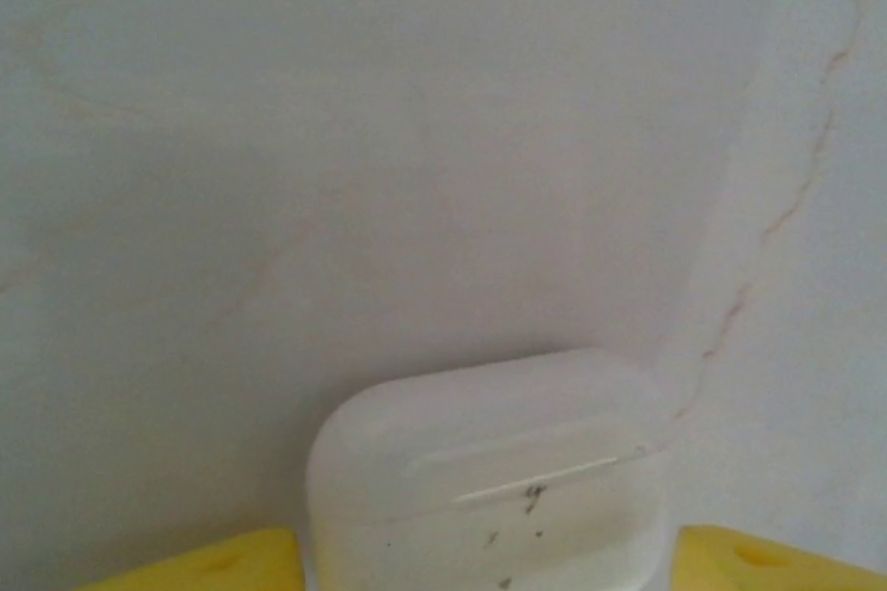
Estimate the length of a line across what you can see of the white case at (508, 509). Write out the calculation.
Actual size: about 5.5 cm
Opposite edges: (312, 544), (663, 483)
Apparent size = sqrt((663 - 312)^2 + (544 - 483)^2) = 356 px
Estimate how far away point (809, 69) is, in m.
0.13
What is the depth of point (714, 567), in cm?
7.6
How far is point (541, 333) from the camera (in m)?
0.11
